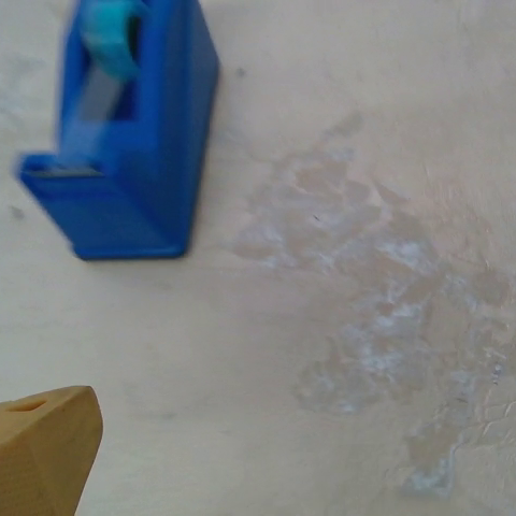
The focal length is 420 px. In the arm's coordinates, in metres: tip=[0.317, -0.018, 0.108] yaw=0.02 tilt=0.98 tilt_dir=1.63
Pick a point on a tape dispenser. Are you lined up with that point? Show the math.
Tape dispenser: pixel (129, 129)
Going straight down, the gripper lands at: (329, 446)
Gap right in the image ≈ -0.088 m
Gap up in the image ≈ 0.131 m
Image right, in the arm's axes = (cos(yaw), sin(yaw)) = (cos(0.02), sin(0.02)) = (1.000, 0.020)
Image up, in the arm's axes = (-sin(yaw), cos(yaw)) = (-0.020, 1.000)
Move = gap right * image right + gap up * image up = -0.088 * (1.000, 0.020) + 0.131 * (-0.020, 1.000) = (-0.091, 0.129) m
Goal = tip + move = (0.317, -0.018) + (-0.091, 0.129) = (0.226, 0.111) m
Distance to move = sqrt((-0.091)^2 + 0.129^2) = 0.158 m
Lined up (within 0.02 m)? 0.158 >= 0.02, so no
